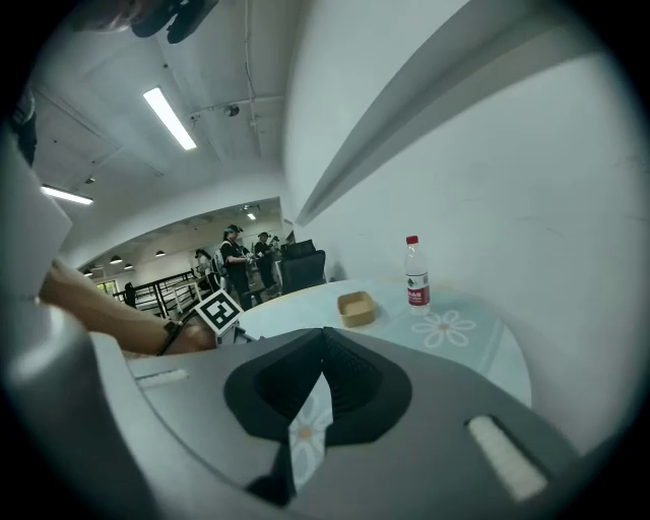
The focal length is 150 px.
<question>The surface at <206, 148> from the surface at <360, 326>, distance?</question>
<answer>12.0 feet</answer>
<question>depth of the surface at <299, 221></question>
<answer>9.3 feet</answer>
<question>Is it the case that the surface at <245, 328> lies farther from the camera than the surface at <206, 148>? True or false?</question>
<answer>false</answer>
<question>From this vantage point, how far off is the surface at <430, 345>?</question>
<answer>0.9 feet</answer>
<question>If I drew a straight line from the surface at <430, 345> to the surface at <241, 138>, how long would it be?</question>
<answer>11.4 feet</answer>
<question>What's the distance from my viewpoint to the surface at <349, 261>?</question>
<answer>4.4 feet</answer>
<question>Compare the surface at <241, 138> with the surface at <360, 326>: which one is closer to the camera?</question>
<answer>the surface at <360, 326></answer>
